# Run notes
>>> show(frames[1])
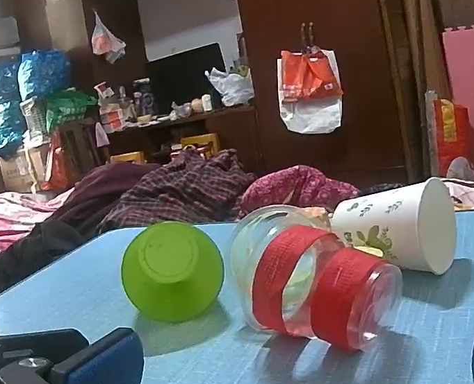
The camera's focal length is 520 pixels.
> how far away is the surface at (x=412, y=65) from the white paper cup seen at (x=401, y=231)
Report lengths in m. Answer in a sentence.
In the real scene, the white paper cup seen at (x=401, y=231) and the surface at (x=412, y=65) are separated by 2.48 metres, point to point.
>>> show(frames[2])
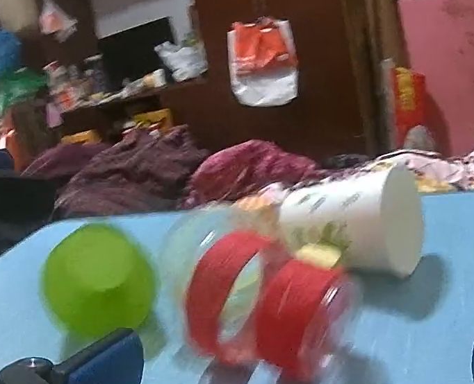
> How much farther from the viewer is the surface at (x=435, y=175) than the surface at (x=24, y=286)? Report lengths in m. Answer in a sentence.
The additional distance from the camera to the surface at (x=435, y=175), beyond the surface at (x=24, y=286), is 0.71 metres.
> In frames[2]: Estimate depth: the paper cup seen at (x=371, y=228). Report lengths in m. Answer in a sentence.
The paper cup seen at (x=371, y=228) lies at roughly 0.29 metres from the camera.
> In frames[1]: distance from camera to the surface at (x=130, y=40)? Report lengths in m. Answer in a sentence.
The surface at (x=130, y=40) appears at a camera distance of 3.51 metres.
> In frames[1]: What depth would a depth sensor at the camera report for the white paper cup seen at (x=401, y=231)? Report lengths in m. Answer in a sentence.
The distance from the camera to the white paper cup seen at (x=401, y=231) is 0.34 metres.
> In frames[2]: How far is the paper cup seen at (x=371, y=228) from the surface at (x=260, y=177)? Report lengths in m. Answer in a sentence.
The paper cup seen at (x=371, y=228) and the surface at (x=260, y=177) sit about 1.10 metres from each other.
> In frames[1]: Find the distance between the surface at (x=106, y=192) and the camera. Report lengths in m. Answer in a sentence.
The distance between the camera and the surface at (x=106, y=192) comes out to 1.51 metres.
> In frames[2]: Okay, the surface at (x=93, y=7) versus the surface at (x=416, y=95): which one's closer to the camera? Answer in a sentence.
The surface at (x=93, y=7) and the surface at (x=416, y=95) differ in depth, and the closer of them is the surface at (x=416, y=95).
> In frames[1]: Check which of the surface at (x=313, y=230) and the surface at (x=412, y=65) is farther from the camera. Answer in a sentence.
Looking at the surface at (x=313, y=230) and the surface at (x=412, y=65), the one further back is the surface at (x=412, y=65).
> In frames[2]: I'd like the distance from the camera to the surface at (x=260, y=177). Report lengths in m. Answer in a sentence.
The distance from the camera to the surface at (x=260, y=177) is 1.39 metres.
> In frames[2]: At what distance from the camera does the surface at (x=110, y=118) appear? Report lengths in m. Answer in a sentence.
The distance from the camera to the surface at (x=110, y=118) is 3.14 metres.
